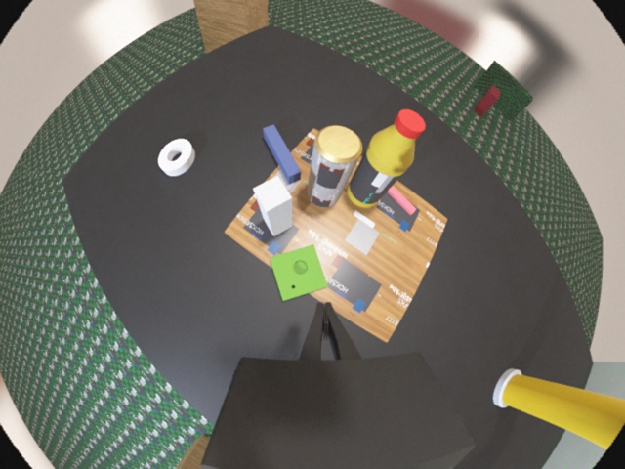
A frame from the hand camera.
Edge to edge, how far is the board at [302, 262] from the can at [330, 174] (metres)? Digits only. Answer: 0.061
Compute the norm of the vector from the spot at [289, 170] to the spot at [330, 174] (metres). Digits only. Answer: 0.104
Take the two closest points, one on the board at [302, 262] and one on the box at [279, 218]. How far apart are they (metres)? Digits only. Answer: 0.030
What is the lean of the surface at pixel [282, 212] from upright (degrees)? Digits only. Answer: 0
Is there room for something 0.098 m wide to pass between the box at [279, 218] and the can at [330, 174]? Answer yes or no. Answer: No
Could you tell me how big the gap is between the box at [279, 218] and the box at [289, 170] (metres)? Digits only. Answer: 0.044
